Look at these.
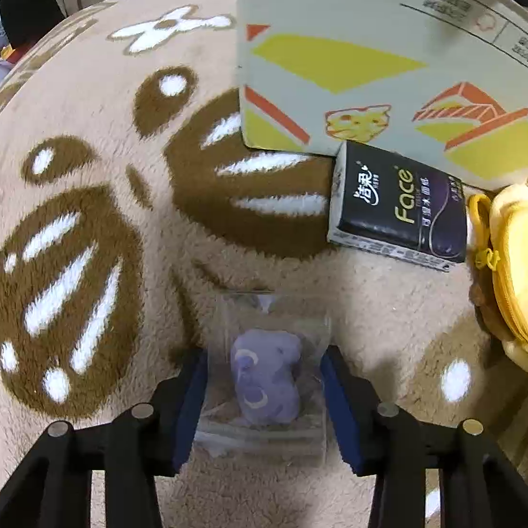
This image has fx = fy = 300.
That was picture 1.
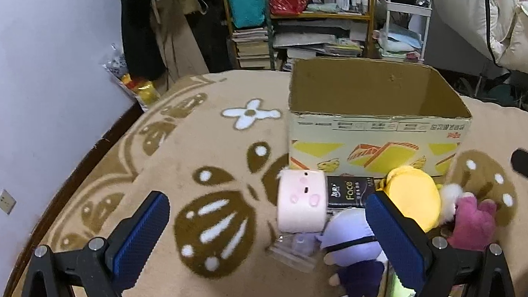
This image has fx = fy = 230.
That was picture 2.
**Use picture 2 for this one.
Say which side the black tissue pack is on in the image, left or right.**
right

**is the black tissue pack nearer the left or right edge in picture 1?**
right

